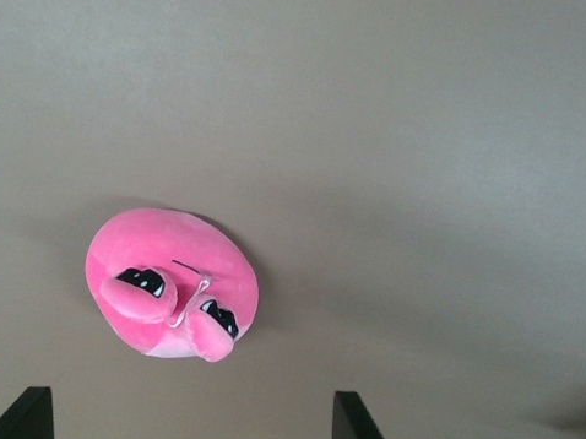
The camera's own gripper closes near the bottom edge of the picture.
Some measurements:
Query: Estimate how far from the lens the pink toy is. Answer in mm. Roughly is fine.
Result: 414 mm.
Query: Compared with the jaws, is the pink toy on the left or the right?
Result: Left.
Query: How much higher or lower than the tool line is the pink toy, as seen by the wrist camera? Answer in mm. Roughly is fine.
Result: Up 3 mm.
